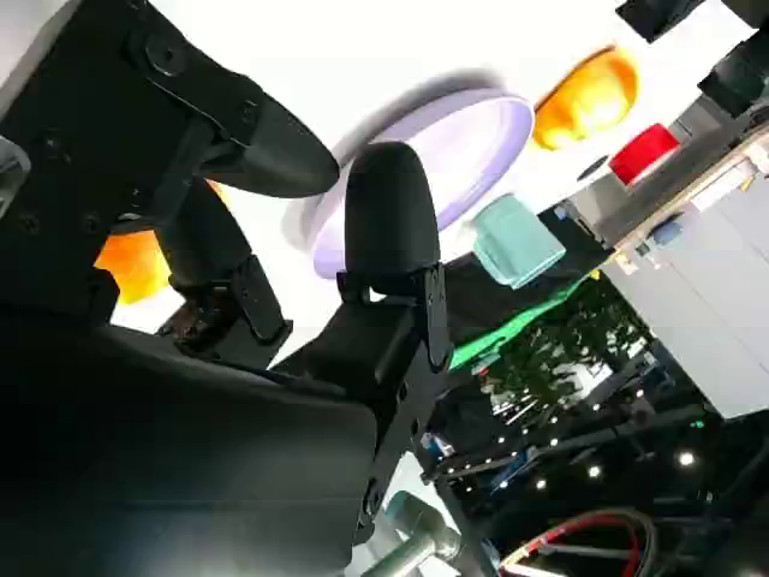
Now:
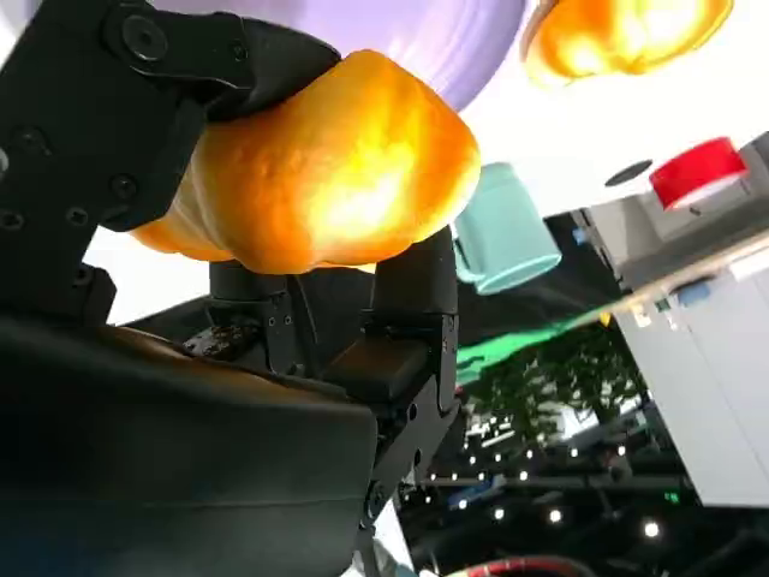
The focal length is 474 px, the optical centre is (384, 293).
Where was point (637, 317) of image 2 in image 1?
[623, 267]
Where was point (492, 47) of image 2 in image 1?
[508, 148]
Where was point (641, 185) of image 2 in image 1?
[603, 171]
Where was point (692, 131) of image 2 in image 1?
[633, 129]
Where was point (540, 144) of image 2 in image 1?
[530, 174]
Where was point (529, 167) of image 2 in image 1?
[524, 189]
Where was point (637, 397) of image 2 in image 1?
[641, 339]
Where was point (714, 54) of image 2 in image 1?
hidden
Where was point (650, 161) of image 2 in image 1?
[607, 155]
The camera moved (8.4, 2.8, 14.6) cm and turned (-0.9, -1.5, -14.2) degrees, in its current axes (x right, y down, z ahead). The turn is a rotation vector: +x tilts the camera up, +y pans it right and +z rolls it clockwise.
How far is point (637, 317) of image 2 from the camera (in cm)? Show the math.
Same point in image 1: (623, 267)
Lens distortion: small
With the camera's turn undone = (623, 267) rotated by (0.9, 1.5, 14.2) degrees = (639, 321)
Disparity in y = 321 - 317 = 4 px, too small to triangulate
Depth: about 230.7 cm
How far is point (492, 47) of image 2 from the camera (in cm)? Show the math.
Same point in image 1: (508, 148)
Lens distortion: small
With the camera's turn undone = (508, 148) rotated by (0.9, 1.5, 14.2) degrees = (555, 176)
Disparity in y = 176 - 47 = 129 px
Pixels from centre = 176 - 293 = -117 px
Depth = (focal length * move down - pixels from centre * move ahead) / disparity = (474 * 2.8 - (-117) * 14.6) / 129 = (1327.2 - (-1708.2)) / 129 = 3035.4 / 129 = 23.5 cm
